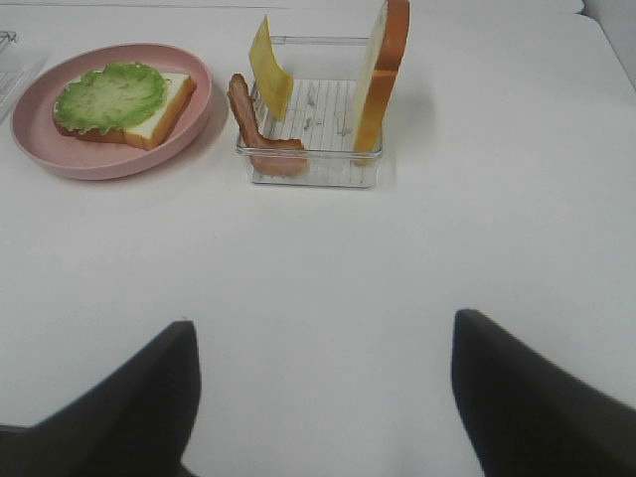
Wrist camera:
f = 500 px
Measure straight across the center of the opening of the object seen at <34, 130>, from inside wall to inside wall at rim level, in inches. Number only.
7.8

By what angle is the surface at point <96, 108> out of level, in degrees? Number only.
3

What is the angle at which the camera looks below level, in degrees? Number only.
53

